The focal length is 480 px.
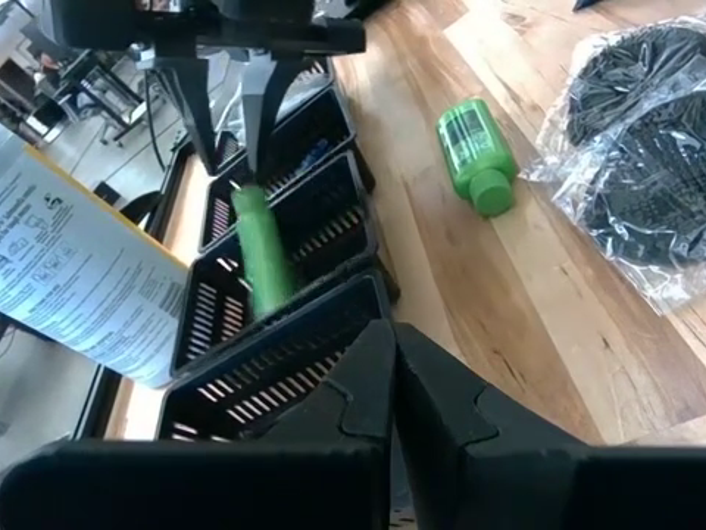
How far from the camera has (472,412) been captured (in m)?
0.064

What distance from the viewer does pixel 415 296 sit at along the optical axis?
0.284 metres

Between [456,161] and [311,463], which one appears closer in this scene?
[311,463]

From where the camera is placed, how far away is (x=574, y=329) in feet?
0.695

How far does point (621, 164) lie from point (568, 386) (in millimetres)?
117

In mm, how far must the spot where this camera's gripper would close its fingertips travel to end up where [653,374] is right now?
130

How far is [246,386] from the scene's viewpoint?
285mm

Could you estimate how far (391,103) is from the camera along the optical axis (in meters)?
0.451

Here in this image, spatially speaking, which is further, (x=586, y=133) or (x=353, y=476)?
(x=586, y=133)

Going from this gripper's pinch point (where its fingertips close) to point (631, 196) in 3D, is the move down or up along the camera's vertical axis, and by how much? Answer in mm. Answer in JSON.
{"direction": "up", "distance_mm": 52}

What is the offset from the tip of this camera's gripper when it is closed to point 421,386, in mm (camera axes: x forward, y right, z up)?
(-34, 1, 1)

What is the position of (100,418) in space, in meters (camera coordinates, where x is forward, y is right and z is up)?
(0.408, -0.219, -0.134)

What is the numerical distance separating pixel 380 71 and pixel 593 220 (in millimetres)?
348

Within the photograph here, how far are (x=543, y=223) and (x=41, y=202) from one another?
1.024 ft

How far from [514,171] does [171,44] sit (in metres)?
0.210

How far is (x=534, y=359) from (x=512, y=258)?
0.063 metres

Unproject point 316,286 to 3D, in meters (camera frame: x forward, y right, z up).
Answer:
(0.254, -0.019, -0.011)

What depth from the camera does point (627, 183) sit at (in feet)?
0.752

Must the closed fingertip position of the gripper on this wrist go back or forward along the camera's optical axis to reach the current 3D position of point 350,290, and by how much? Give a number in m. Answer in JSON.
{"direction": "forward", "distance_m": 0.131}

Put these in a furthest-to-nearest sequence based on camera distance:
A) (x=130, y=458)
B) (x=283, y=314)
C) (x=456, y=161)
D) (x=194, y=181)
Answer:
(x=194, y=181) > (x=456, y=161) > (x=283, y=314) > (x=130, y=458)

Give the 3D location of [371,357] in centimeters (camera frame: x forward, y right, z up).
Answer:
(8.4, 0.3, -1.6)

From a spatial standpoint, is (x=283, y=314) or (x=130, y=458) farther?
(x=283, y=314)

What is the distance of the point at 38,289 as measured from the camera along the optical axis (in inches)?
12.40

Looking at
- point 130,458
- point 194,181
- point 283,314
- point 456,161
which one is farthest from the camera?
point 194,181

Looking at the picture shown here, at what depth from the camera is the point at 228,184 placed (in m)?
0.459

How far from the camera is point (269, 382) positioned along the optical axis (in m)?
0.284

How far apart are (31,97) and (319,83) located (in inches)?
220.30
